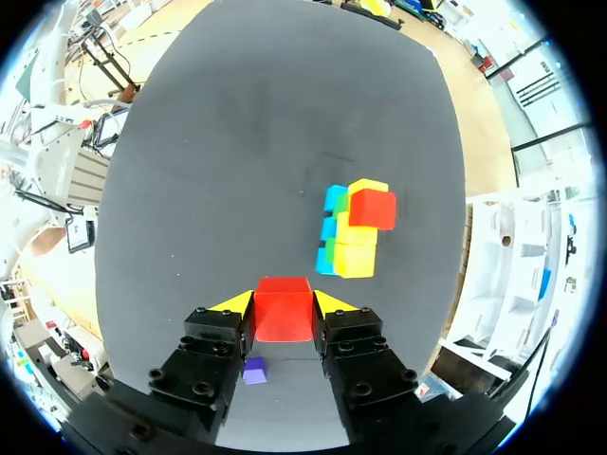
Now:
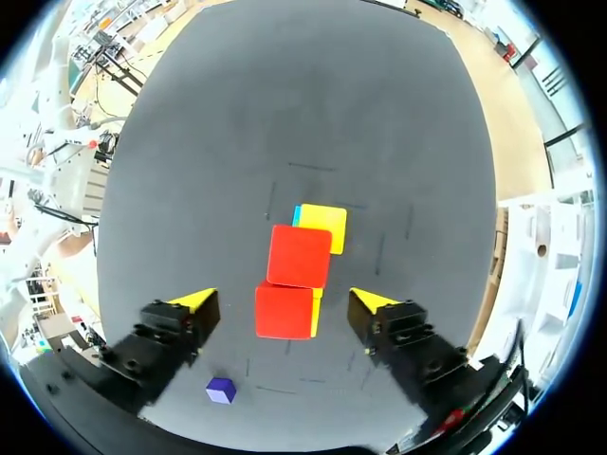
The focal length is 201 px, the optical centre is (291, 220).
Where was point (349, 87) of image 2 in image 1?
[360, 96]
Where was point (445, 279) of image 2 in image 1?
[431, 248]
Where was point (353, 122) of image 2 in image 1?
[364, 125]
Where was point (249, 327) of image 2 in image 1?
hidden
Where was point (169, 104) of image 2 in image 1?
[189, 86]
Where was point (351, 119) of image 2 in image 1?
[362, 122]
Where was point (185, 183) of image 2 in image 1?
[216, 163]
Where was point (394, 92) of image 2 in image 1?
[392, 103]
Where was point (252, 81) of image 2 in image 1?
[279, 77]
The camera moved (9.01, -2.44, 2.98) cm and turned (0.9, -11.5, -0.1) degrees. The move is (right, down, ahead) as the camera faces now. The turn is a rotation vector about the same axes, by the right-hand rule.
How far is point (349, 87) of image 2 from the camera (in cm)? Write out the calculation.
In image 1: (360, 96)
Lens distortion: too large to triangulate
Depth by eye ≈ 22.1 cm
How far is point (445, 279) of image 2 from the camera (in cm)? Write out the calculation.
In image 1: (431, 248)
Lens distortion: too large to triangulate
Depth by eye ≈ 19.3 cm
